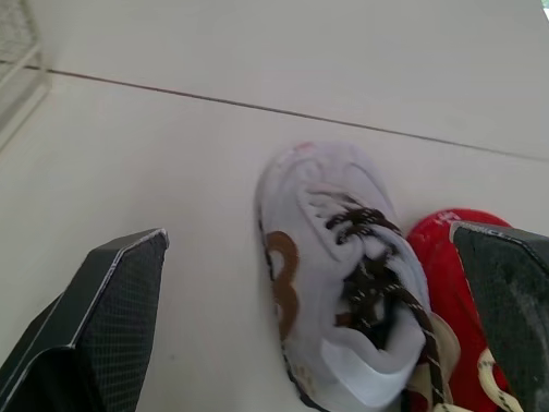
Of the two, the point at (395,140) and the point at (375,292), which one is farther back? point at (395,140)
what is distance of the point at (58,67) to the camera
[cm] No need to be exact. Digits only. 30
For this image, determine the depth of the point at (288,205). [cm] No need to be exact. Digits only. 22
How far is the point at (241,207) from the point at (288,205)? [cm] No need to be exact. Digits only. 4
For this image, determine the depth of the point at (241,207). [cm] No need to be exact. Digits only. 25
